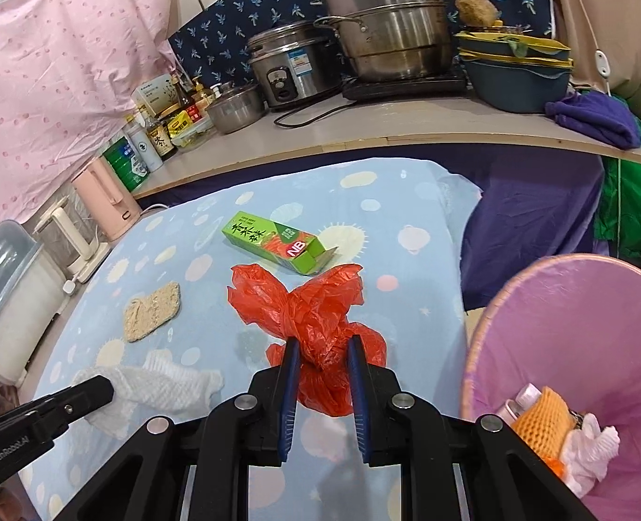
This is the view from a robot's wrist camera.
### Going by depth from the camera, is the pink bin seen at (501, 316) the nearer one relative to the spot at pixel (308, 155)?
yes

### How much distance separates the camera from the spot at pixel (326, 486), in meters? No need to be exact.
0.15 m

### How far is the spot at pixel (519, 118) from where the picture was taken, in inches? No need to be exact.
15 in

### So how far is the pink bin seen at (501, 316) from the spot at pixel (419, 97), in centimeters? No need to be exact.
54 cm

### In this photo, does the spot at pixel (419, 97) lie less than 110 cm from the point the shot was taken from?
yes

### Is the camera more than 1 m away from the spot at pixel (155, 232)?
no

